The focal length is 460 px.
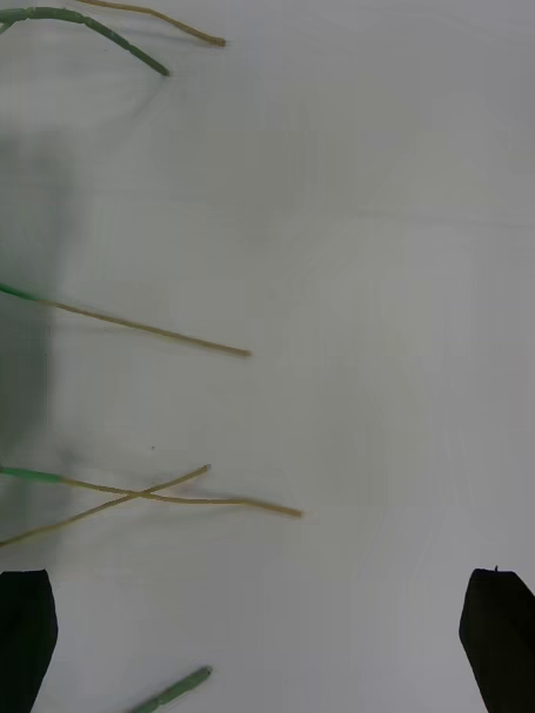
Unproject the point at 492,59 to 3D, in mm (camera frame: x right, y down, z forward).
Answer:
(173, -229, 353)

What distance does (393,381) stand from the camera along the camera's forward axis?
12.02 inches

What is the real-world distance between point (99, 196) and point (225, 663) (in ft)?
1.01

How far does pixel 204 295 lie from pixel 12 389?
13.6 centimetres

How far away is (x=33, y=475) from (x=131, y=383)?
0.266ft

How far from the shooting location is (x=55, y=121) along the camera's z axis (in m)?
0.32

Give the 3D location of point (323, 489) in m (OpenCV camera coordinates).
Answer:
(0.035, 0.084, 0.291)

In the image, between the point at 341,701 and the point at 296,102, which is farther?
the point at 296,102

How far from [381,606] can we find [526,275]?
24.2cm

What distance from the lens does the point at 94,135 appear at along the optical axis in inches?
12.67

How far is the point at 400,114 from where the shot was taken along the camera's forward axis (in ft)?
1.11

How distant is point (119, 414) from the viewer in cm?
29.0

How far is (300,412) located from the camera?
11.73 inches

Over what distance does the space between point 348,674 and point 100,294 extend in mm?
282

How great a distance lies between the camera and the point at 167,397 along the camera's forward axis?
29.4 cm

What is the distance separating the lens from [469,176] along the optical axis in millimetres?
335

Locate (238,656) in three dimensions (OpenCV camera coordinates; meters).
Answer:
(-0.017, 0.178, 0.271)

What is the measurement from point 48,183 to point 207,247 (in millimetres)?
119

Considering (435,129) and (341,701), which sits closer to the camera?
(341,701)

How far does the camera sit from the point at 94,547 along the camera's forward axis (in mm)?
276
